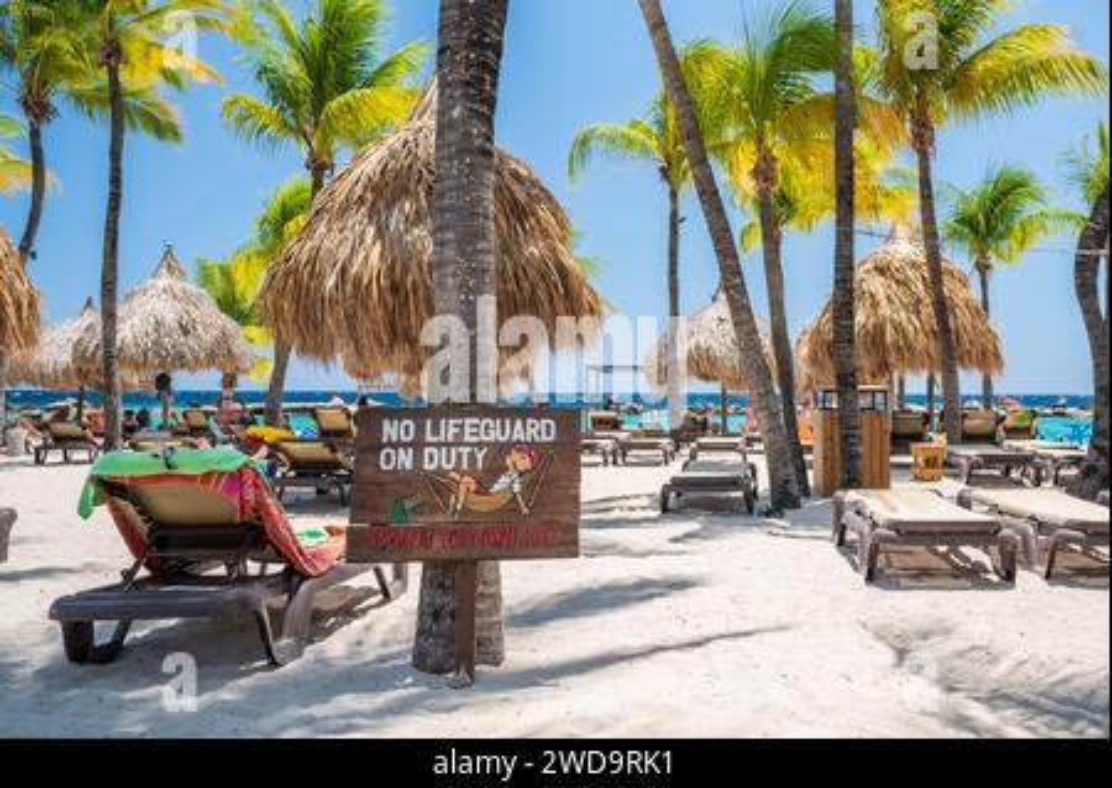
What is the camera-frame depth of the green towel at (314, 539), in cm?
545.5
